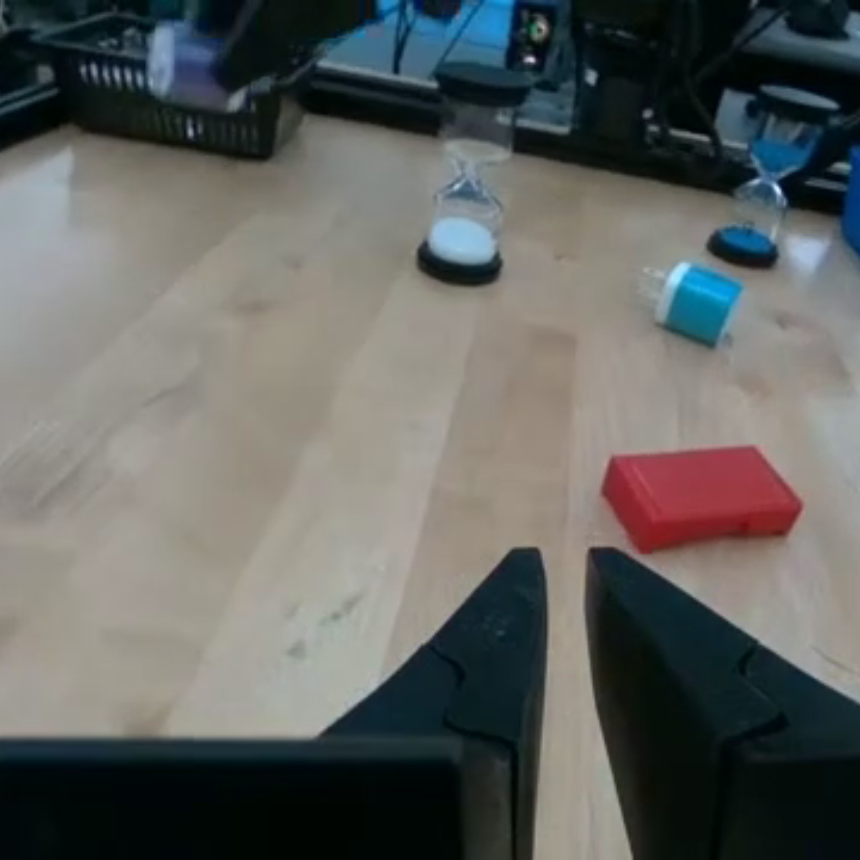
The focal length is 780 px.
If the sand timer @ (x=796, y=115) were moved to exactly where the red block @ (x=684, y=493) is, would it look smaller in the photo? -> no
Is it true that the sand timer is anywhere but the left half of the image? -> yes
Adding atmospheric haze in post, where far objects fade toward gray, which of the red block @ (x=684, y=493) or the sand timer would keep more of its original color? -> the red block
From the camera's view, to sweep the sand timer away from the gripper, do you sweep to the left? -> no
